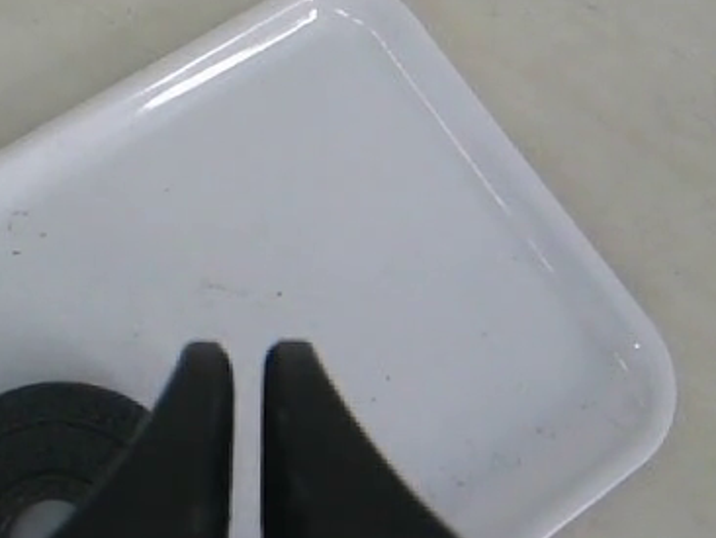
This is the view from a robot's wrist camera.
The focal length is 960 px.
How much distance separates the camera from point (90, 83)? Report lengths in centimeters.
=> 33.7cm.
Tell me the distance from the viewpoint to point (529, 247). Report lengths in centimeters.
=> 34.6cm.
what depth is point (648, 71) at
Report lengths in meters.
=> 0.373m.
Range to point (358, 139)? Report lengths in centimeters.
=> 34.6cm.
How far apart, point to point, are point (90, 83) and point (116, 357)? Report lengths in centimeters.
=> 9.9cm.
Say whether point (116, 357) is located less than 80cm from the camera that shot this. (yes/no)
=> Yes.
